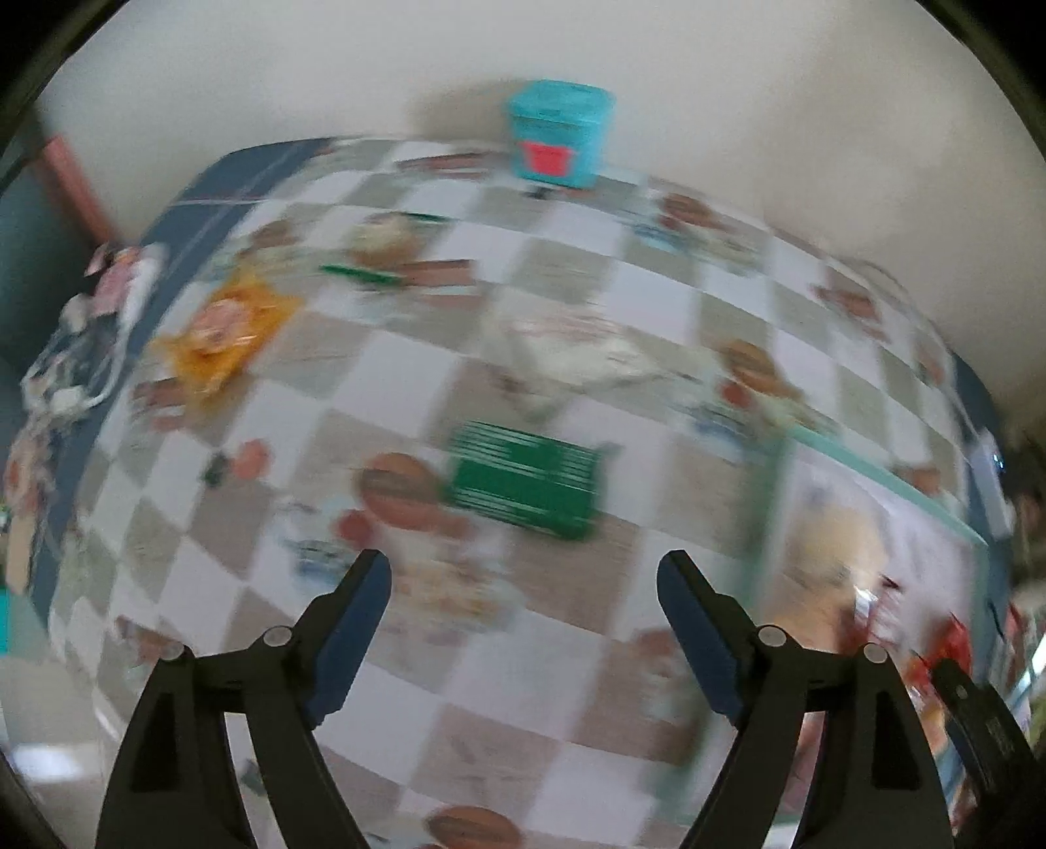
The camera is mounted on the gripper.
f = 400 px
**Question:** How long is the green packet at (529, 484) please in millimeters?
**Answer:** 73

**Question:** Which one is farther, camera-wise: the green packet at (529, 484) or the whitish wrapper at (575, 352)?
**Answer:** whitish wrapper

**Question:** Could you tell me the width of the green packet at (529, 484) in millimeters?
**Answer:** 44

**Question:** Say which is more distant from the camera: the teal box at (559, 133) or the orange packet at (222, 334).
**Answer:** teal box

